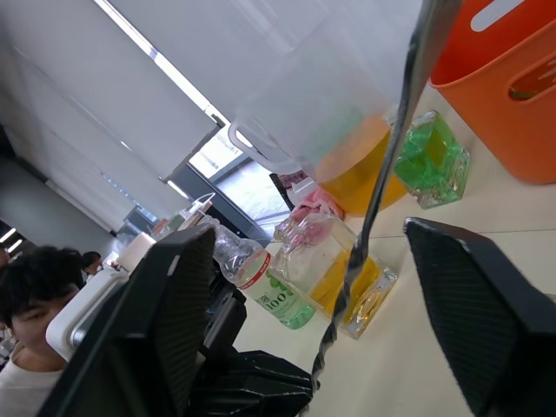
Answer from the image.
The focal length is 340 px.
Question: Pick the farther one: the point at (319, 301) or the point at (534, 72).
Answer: The point at (319, 301).

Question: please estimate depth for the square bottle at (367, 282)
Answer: 38.9 centimeters.

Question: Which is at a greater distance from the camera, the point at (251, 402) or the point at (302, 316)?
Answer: The point at (302, 316).

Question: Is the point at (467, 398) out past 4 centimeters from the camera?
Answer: Yes.

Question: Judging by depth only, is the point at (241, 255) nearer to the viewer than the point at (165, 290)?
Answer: No.

